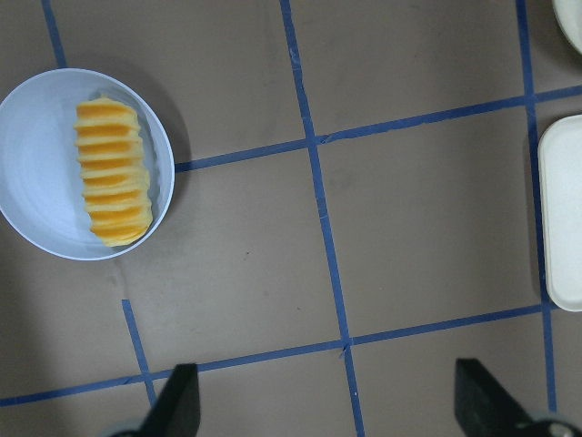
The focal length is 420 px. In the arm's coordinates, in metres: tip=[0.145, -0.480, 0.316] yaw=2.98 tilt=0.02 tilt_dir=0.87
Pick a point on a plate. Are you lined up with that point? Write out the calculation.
Plate: pixel (41, 184)
Where the gripper would land: (306, 233)
Offset right in the image ~ -0.292 m
Offset up in the image ~ 0.064 m
Image right, in the arm's axes = (cos(yaw), sin(yaw)) = (cos(2.98), sin(2.98)) = (-0.987, 0.161)
Image up, in the arm's axes = (-sin(yaw), cos(yaw)) = (-0.161, -0.987)
Move = offset right * image right + offset up * image up = -0.292 * (-0.987, 0.161) + 0.064 * (-0.161, -0.987) = (0.278, -0.110) m
New position = tip + move = (0.145, -0.480) + (0.278, -0.110) = (0.423, -0.590) m
Distance to move = sqrt(0.278**2 + (-0.110)**2) = 0.299 m
Lined up (within 0.02 m)? 0.299 >= 0.02, so no
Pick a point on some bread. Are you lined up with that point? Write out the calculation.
Bread: pixel (114, 173)
Where the gripper would land: (306, 233)
Offset right in the image ~ -0.193 m
Offset up in the image ~ 0.074 m
Image right, in the arm's axes = (cos(yaw), sin(yaw)) = (cos(2.98), sin(2.98)) = (-0.987, 0.161)
Image up, in the arm's axes = (-sin(yaw), cos(yaw)) = (-0.161, -0.987)
Move = offset right * image right + offset up * image up = -0.193 * (-0.987, 0.161) + 0.074 * (-0.161, -0.987) = (0.179, -0.104) m
New position = tip + move = (0.145, -0.480) + (0.179, -0.104) = (0.324, -0.584) m
Distance to move = sqrt(0.179**2 + (-0.104)**2) = 0.207 m
Lined up (within 0.02 m)? 0.207 >= 0.02, so no
